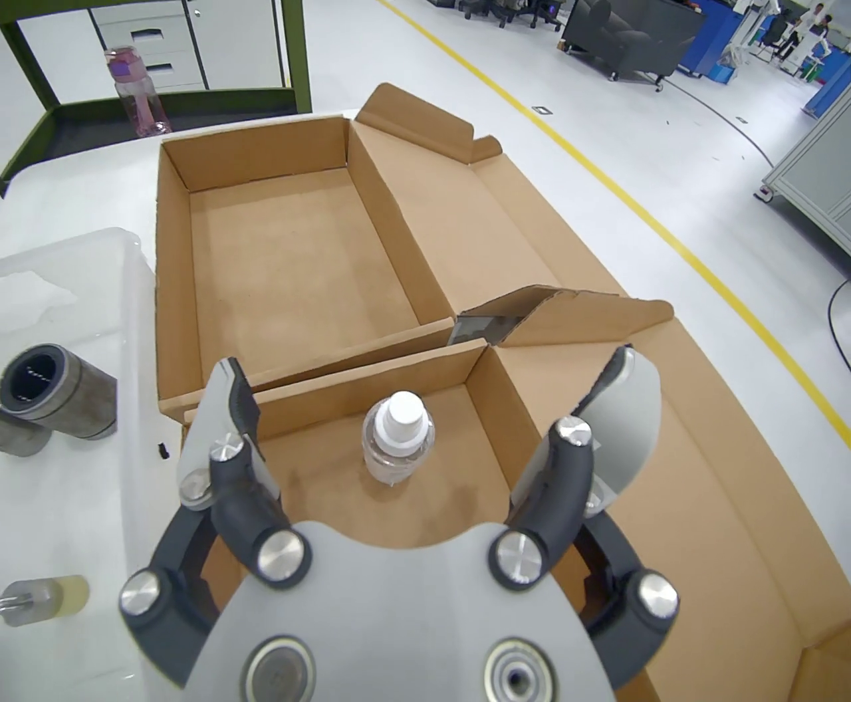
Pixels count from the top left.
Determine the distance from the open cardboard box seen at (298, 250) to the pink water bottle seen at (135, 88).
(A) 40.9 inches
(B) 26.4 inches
(B) 26.4 inches
